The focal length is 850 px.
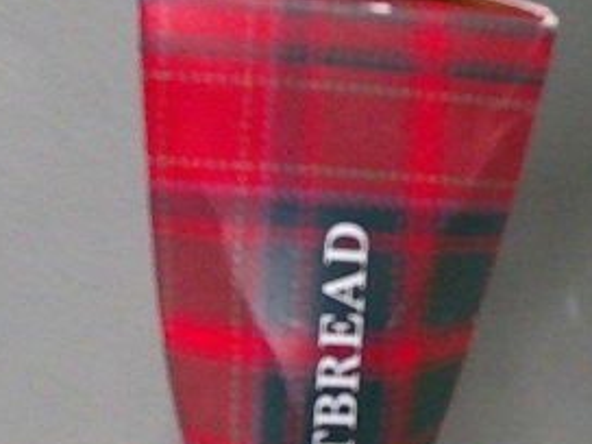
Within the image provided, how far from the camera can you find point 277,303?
3.36 inches

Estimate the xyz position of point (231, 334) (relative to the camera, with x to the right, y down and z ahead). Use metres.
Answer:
(-0.007, 0.012, 0.087)

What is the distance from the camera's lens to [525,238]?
0.287 m

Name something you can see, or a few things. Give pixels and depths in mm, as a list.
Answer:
- box (336, 312): 85 mm

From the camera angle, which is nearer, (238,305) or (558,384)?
(238,305)

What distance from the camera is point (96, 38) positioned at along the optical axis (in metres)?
0.261

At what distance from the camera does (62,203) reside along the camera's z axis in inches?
10.54

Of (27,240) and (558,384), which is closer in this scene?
(27,240)

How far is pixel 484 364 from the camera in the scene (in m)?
0.293

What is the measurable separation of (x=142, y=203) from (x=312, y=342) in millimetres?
192

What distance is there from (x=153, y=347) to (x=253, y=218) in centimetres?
20.4

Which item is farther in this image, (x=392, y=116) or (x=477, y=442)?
(x=477, y=442)

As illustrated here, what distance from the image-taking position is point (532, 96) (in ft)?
0.297

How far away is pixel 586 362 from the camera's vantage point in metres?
0.298

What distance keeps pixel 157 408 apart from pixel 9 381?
0.047 meters

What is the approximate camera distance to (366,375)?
0.087 m

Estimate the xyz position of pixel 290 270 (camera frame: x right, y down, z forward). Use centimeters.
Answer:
(0.0, 0.5, 8.5)

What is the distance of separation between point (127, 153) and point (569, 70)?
0.479 ft
